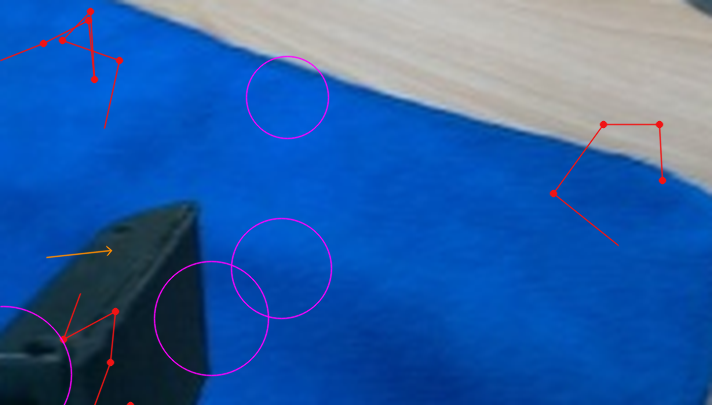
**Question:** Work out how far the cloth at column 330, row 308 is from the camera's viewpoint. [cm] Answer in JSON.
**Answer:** {"answer_cm": 18.9}

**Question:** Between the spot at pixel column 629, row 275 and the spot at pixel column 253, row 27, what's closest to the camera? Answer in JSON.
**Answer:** {"answer": "spot at pixel column 629, row 275"}

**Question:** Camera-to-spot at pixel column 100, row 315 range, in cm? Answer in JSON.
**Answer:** {"answer_cm": 7.3}

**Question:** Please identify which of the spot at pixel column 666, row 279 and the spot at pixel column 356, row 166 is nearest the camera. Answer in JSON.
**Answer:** {"answer": "spot at pixel column 666, row 279"}

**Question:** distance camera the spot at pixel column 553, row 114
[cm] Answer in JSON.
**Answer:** {"answer_cm": 22.4}

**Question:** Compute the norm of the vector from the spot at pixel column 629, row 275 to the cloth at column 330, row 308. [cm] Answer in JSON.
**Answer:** {"answer_cm": 7.1}

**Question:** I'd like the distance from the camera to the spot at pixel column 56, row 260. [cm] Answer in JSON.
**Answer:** {"answer_cm": 20.5}

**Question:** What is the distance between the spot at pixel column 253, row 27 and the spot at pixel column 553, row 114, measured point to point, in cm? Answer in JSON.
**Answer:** {"answer_cm": 9.9}

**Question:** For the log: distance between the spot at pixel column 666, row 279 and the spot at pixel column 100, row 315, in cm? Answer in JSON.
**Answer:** {"answer_cm": 14.5}

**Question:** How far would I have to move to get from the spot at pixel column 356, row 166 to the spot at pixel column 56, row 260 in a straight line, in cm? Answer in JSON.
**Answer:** {"answer_cm": 8.0}

